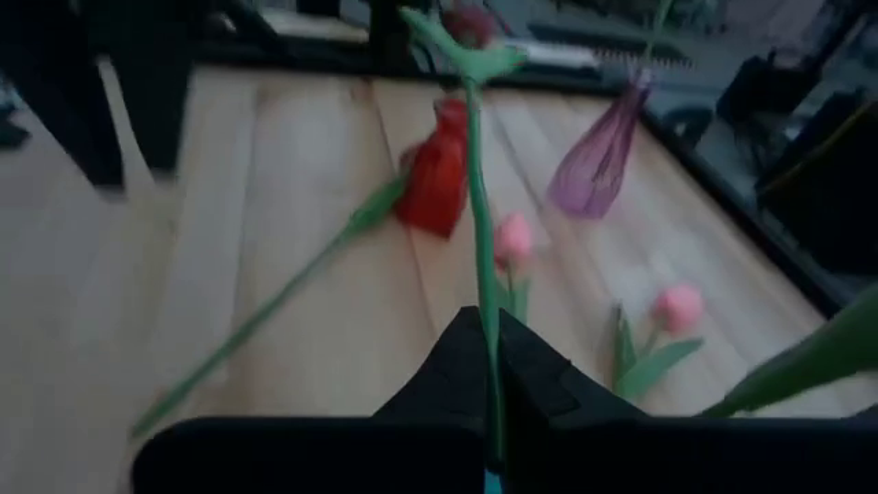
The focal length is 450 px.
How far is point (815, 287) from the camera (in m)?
0.44
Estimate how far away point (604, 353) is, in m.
0.34
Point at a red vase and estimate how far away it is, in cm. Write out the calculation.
Location: (431, 205)
Edges: (427, 229), (445, 99)
Apparent size = √((445 − 427)² + (229 − 99)²) = 131 px
Actual size ≈ 11.0 cm
Distance = focal length × actual size ÷ apparent size = 450 × 11.0 ÷ 131 = 37.8 cm
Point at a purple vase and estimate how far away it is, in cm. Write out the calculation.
Location: (586, 180)
Edges: (570, 215), (643, 70)
Apparent size = √((643 − 570)² + (215 − 70)²) = 162 px
Actual size ≈ 14.7 cm
Distance = focal length × actual size ÷ apparent size = 450 × 14.7 ÷ 162 = 40.8 cm
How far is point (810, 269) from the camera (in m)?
0.45
